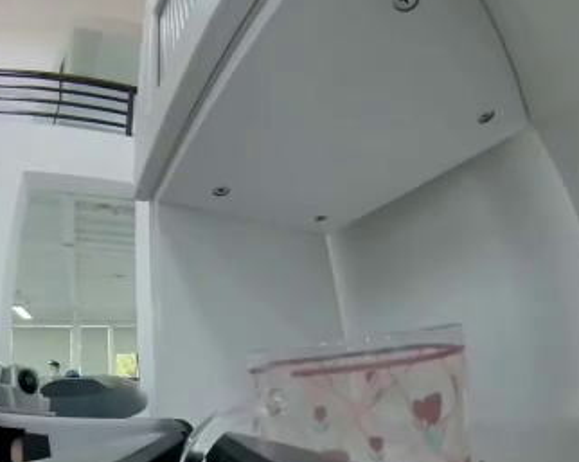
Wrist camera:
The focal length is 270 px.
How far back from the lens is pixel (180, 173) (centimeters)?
21.0 centimeters

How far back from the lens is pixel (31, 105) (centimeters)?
168.9 centimeters

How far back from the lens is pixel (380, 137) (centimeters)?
22.4 centimeters

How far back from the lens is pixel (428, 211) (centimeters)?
30.4 centimeters

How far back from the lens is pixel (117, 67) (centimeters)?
270.1 centimeters

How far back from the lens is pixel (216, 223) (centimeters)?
26.6 centimeters

